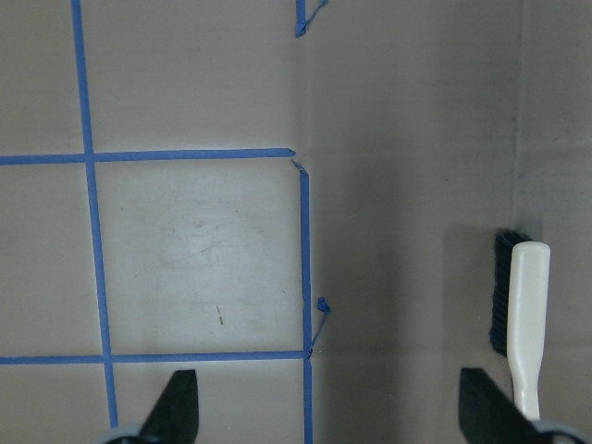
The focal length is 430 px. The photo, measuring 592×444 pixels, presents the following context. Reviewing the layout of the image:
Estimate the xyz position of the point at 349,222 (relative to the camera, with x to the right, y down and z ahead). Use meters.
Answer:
(0.058, -0.002, 0.490)

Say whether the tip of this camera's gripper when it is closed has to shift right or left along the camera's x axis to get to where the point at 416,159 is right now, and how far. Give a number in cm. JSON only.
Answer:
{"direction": "right", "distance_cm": 12.0}

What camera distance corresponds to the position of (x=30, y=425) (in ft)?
1.720

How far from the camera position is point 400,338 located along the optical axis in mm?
509

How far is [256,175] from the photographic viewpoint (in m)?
0.483

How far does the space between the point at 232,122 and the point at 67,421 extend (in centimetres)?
41.4

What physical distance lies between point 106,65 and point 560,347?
61.3 cm

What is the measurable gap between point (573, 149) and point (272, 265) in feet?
1.188

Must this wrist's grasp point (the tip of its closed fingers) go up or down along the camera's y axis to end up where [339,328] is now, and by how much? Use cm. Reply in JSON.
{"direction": "down", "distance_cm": 6.7}

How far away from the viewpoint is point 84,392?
0.518m

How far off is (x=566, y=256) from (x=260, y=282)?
356 mm

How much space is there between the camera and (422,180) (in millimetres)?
483

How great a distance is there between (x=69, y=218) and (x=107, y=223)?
0.142ft

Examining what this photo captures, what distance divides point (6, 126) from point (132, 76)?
153 mm

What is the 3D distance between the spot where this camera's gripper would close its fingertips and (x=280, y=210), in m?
0.337

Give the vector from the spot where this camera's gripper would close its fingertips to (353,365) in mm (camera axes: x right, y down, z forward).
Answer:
(54, 113, 354)

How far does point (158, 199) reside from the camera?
486 millimetres

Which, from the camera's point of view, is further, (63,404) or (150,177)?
(63,404)

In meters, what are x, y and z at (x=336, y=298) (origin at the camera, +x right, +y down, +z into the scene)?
(0.044, 0.087, 0.503)

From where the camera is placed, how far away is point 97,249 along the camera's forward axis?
49.4 cm

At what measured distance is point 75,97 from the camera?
47.0cm

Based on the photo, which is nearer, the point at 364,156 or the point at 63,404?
the point at 364,156

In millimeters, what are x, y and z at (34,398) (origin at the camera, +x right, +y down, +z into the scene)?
(-321, 212, 520)

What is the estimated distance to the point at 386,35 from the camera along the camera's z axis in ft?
1.513

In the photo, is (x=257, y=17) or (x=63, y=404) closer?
(x=257, y=17)
